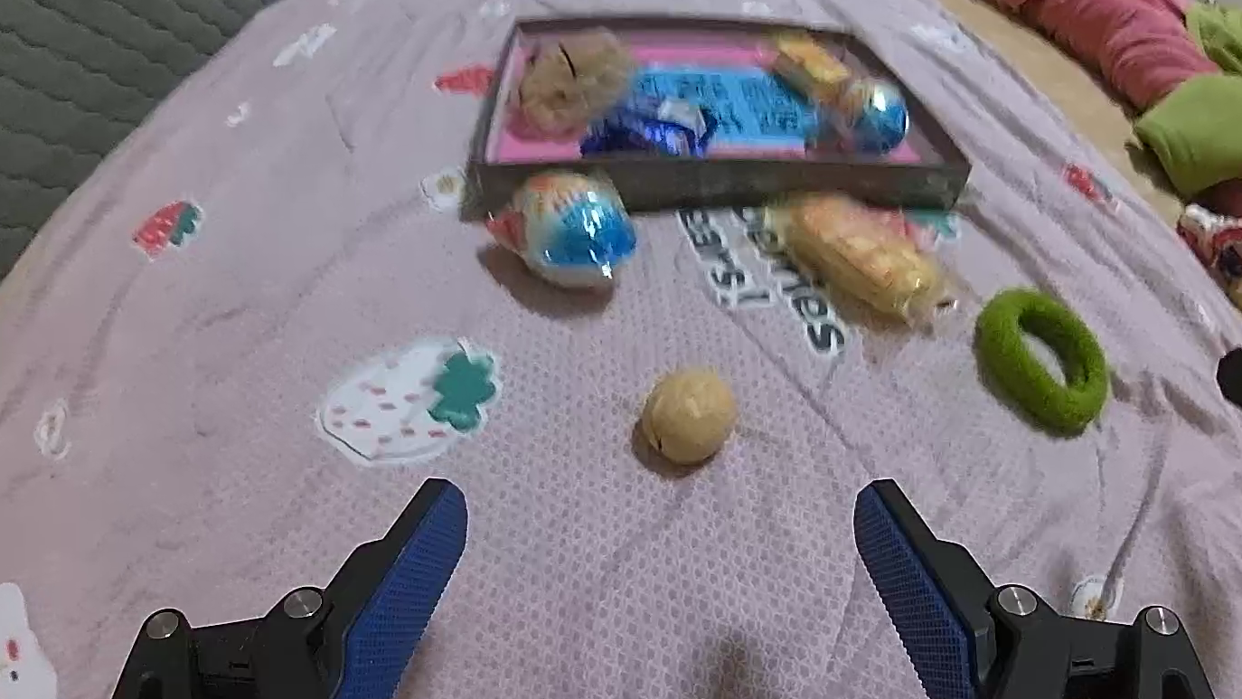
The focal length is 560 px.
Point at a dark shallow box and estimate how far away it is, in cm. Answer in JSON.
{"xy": [720, 185], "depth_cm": 30.4}
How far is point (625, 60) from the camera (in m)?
0.346
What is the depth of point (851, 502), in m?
0.190
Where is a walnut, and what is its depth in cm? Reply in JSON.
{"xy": [689, 416], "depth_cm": 19.3}
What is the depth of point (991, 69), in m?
0.513
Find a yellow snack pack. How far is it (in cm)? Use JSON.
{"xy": [811, 63], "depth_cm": 39.3}
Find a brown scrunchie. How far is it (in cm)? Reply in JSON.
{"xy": [576, 81], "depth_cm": 33.5}
